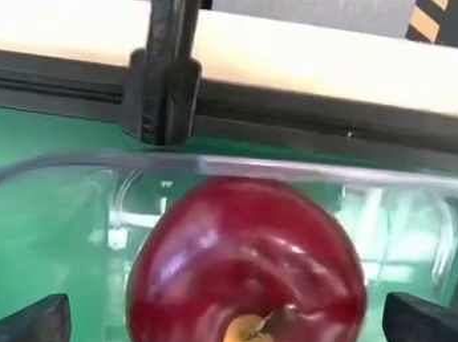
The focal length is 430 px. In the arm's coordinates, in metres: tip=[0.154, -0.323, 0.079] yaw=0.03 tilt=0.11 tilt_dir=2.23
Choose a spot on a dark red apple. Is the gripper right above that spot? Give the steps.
Dark red apple: at (244, 317)
Going straight down, the gripper lands at: (236, 305)
Error right in the image ≈ 0.002 m
Error up in the image ≈ -0.004 m
Image right, in the arm's axes = (cos(yaw), sin(yaw)) = (cos(0.03), sin(0.03)) = (1.000, 0.030)
Image up, in the arm's axes = (-sin(yaw), cos(yaw)) = (-0.030, 1.000)
Move = error right × image right + error up × image up = 0.002 × (1.000, 0.030) + (-0.004) × (-0.030, 1.000) = (0.002, -0.004) m
Target = tip + move = (0.154, -0.323) + (0.002, -0.004) = (0.156, -0.327) m
Distance to move = √(0.002² + (-0.004)²) = 0.004 m
Lined up (within 0.02 m)? 0.004 < 0.02, so yes
